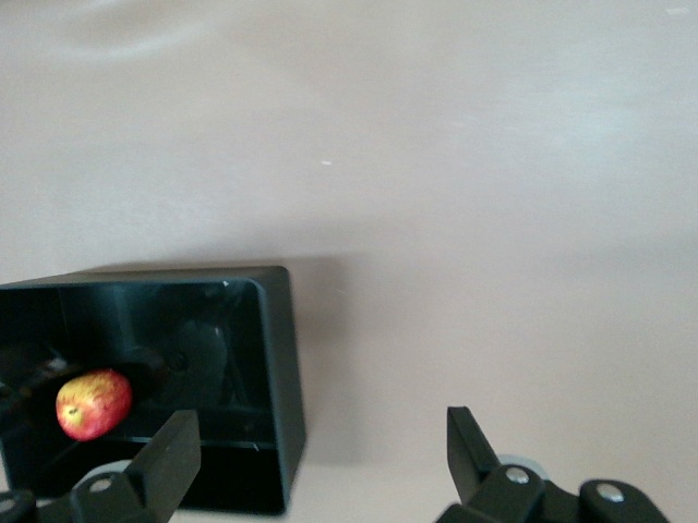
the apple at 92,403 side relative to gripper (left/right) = Left
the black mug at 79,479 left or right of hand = Not in the image
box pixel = 273,369
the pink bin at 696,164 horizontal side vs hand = No pink bin in view
